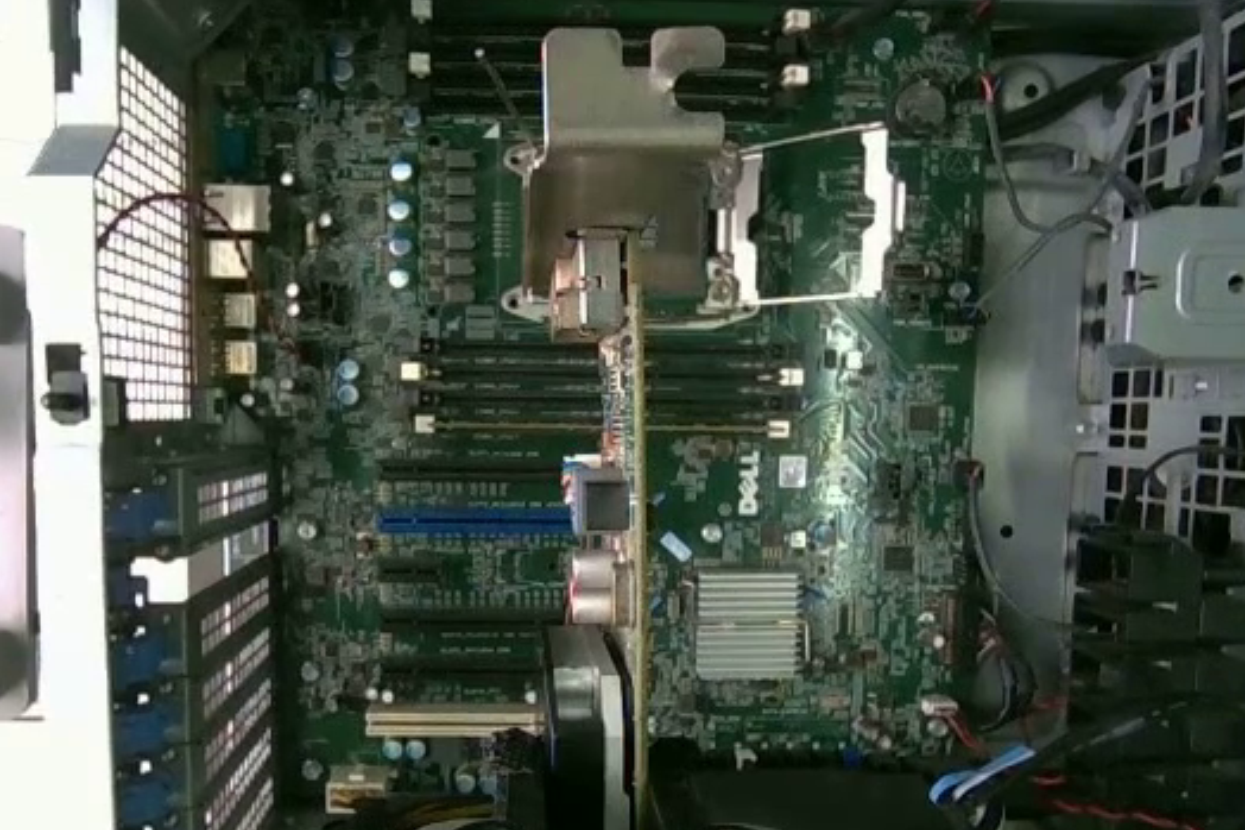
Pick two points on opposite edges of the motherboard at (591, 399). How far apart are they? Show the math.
True span ≈ 29.2 cm
Opposite edges: (251, 407), (970, 392)
Span in pixels = √((970 - 251)² + (407 - 392)²) = 719 px
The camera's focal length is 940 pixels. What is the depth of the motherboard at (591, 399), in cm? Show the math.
Distance = focal length · true span / span in pixels = 940 · 29.2 / 719 = 38.2 cm
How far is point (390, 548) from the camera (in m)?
0.381
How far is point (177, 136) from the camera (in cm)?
31.7
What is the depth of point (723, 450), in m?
0.380
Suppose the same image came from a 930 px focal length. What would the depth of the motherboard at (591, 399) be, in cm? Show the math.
Distance = focal length · true span / span in pixels = 930 · 29.2 / 719 = 37.8 cm
